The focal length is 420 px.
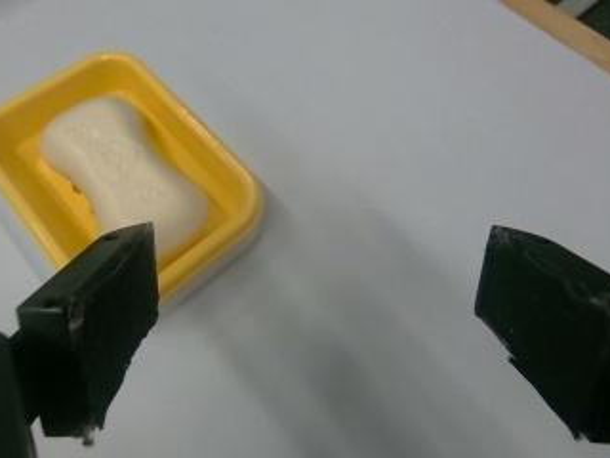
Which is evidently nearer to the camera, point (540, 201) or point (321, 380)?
point (321, 380)

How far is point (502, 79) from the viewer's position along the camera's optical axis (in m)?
0.287

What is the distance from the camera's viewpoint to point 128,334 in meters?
0.078

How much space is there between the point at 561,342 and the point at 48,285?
88 millimetres

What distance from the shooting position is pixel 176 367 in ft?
0.614

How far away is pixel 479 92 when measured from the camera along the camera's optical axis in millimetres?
280

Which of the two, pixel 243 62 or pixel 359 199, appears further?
pixel 243 62

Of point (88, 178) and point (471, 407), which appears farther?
point (471, 407)

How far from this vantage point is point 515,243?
0.277 feet

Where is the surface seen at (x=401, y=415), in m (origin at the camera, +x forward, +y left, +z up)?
(0.192, -0.044, -0.085)

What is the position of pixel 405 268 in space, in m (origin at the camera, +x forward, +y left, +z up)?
(0.222, -0.052, -0.021)

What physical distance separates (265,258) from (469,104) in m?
0.170

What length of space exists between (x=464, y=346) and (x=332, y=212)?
0.094 meters

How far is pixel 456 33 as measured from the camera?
11.85 inches

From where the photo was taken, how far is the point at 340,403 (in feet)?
0.625

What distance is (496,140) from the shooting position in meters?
0.265

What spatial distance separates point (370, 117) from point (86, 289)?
22.4 cm
